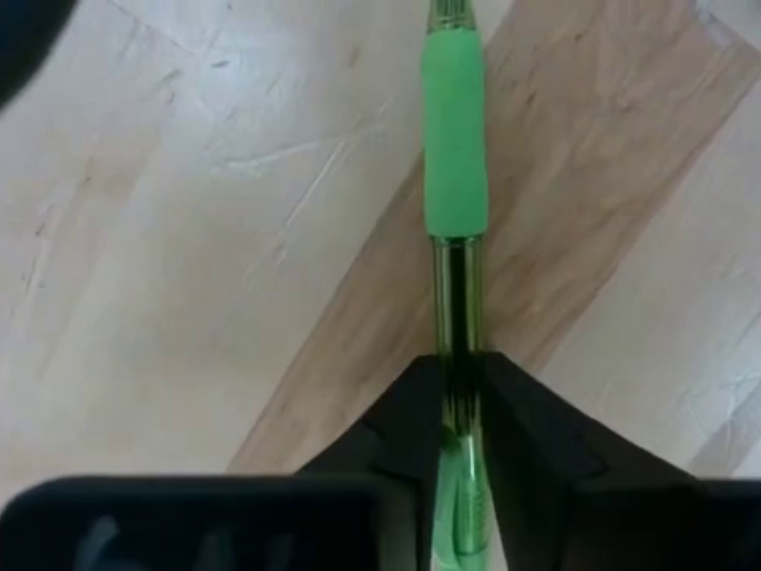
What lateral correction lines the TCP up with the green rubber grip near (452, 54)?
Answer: left: 5 millimeters
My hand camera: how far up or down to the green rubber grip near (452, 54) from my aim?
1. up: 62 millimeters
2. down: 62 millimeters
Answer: 1. up: 62 millimeters
